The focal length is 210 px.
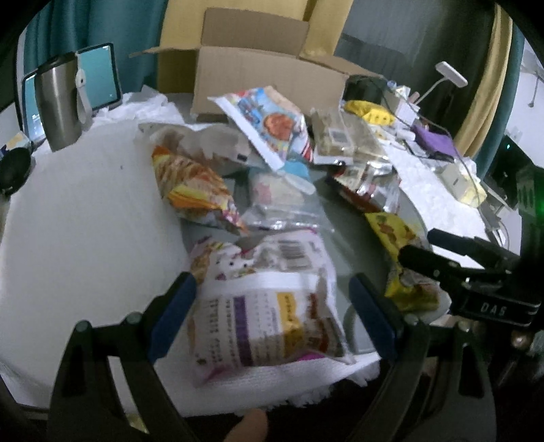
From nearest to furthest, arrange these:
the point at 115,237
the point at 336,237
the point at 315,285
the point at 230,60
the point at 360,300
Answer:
the point at 360,300 → the point at 315,285 → the point at 115,237 → the point at 336,237 → the point at 230,60

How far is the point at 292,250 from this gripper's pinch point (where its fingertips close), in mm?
22

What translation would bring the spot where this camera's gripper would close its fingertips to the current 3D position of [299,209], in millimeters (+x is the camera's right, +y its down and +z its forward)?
(24, -43, 42)

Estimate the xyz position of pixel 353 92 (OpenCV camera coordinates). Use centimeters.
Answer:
(24.7, -37.9, 50.2)

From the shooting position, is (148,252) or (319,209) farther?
(319,209)

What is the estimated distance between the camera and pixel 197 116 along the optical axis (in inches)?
11.15

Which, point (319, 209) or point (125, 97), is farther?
point (125, 97)

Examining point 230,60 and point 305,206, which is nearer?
point 305,206

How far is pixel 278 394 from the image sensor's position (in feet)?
0.323

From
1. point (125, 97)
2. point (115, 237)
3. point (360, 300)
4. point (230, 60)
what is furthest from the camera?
point (125, 97)

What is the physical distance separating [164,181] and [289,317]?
5.44 inches

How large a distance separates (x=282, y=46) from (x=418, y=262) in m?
0.565

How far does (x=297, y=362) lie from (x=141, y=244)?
14.9cm

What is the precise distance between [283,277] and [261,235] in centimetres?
4.3

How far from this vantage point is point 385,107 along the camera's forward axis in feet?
1.687

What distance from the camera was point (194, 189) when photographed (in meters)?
0.130

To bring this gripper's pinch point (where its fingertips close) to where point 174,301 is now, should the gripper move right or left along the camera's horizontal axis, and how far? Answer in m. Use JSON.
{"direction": "left", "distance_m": 0.043}

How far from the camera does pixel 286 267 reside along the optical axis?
12.0cm

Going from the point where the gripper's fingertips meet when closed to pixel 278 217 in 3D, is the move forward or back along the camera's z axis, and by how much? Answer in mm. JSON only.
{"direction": "forward", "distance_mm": 35}

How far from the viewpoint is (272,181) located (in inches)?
7.15

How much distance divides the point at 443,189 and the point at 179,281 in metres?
0.510

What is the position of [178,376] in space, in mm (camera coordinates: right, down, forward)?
(-57, 97, 93)

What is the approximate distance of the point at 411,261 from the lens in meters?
0.131

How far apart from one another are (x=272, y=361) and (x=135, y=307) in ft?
0.332

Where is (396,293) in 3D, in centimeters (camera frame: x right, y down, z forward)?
(10.8, 6.4, 14.7)

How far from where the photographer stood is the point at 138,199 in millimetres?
178

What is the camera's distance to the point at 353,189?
19.8 centimetres
